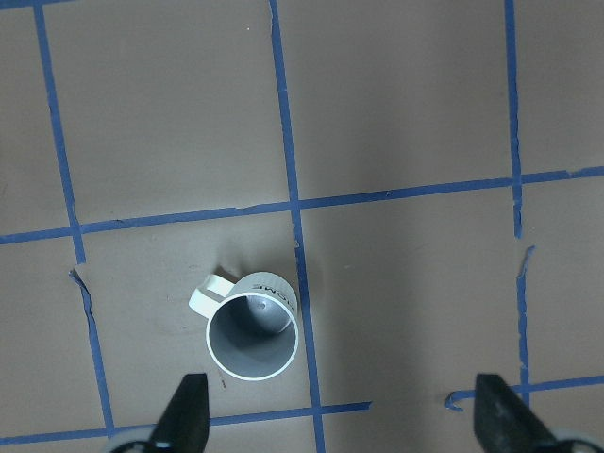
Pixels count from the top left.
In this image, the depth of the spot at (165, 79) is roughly 45 centimeters.
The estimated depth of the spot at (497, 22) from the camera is 45 centimeters.
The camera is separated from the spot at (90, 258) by 48 centimeters.
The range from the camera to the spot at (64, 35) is 45 centimeters.
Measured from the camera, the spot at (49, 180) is 47 centimeters away.
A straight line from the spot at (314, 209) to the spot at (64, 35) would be 31 centimeters long.
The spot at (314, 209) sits 47 centimeters from the camera.
